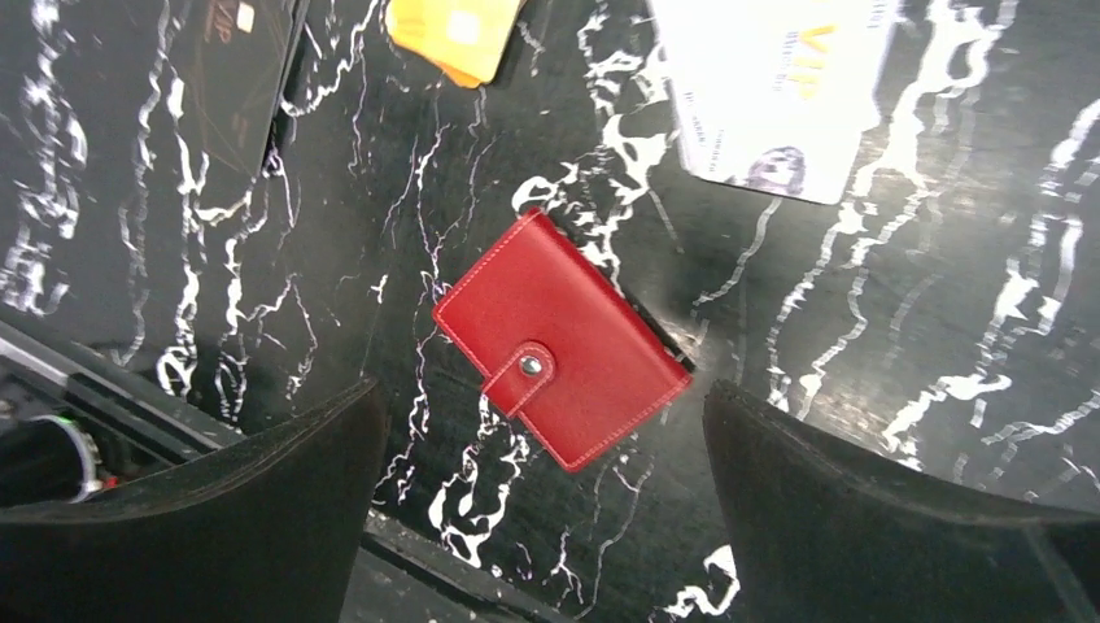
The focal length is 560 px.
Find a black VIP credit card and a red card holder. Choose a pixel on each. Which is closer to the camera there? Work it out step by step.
Black VIP credit card: at (239, 44), depth: about 29.0 cm
Red card holder: at (583, 373), depth: about 25.6 cm
Compare the depths: 25.6 < 29.0
Closer: red card holder
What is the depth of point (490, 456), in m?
0.300
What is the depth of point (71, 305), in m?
0.377
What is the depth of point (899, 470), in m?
0.087
